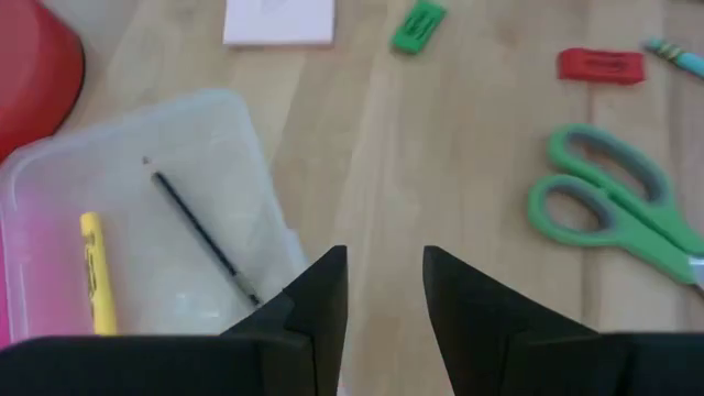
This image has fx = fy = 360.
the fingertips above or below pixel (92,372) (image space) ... Above.
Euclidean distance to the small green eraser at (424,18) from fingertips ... 201 millimeters.
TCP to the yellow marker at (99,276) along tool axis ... 69 millimeters.
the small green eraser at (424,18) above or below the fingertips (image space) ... Above.
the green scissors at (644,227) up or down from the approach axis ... Down.
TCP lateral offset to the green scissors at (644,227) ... 144 millimeters right.
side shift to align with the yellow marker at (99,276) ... 149 millimeters left.
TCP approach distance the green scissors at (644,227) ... 77 millimeters.
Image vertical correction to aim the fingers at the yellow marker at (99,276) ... Down.
